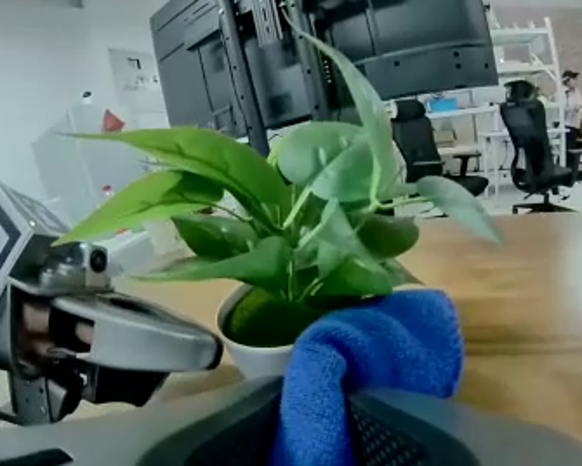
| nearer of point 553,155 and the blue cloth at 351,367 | The blue cloth at 351,367 |
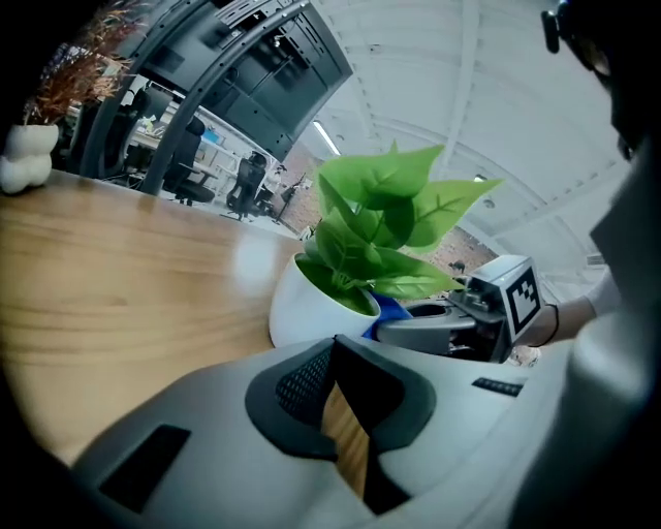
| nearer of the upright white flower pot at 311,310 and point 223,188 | The upright white flower pot at 311,310 |
